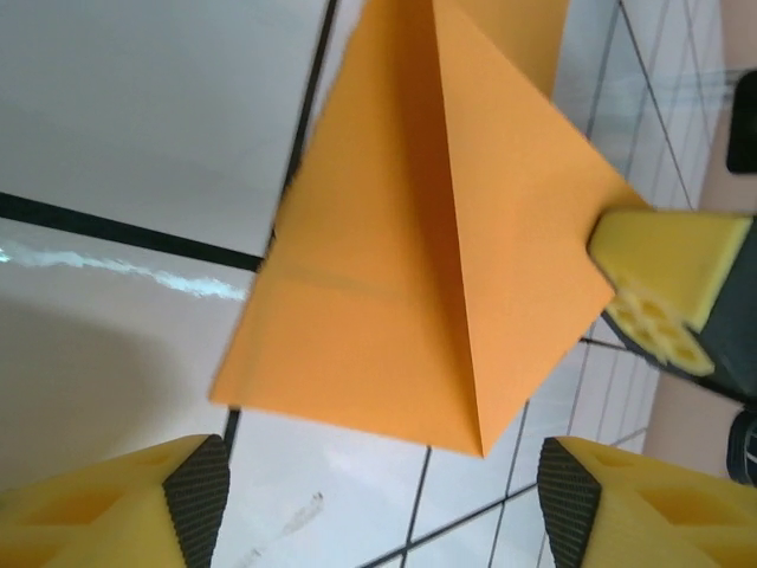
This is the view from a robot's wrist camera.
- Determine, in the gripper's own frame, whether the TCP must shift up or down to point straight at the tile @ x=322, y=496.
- down
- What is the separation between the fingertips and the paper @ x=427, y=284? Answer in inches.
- 3 inches
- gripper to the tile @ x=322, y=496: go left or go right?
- left
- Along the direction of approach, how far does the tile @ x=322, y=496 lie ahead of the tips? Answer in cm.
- 3 centimeters
